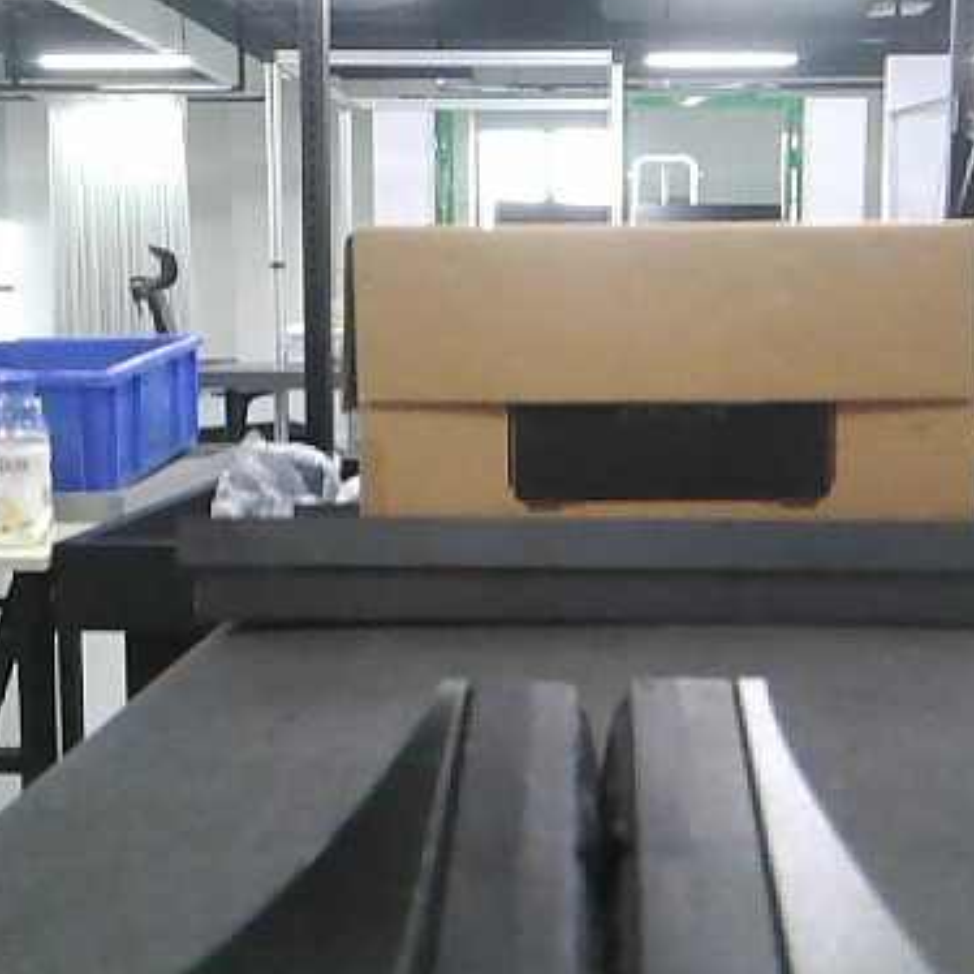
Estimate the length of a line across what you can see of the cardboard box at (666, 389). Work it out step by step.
True size ≈ 21.1 cm
Endpoints: (666, 227), (666, 514)
Size in pixels = 514 - 227 = 287 px
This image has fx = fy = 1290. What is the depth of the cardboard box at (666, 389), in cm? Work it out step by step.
Depth = focal length × true size / size in pixels = 1290 × 21.1 / 287 = 94.8 cm
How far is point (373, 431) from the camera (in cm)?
95.8
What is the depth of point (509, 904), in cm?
8.1
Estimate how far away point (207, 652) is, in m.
0.911
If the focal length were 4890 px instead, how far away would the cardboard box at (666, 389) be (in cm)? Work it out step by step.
Depth = focal length × true size / size in pixels = 4890 × 21.1 / 287 = 359.5 cm
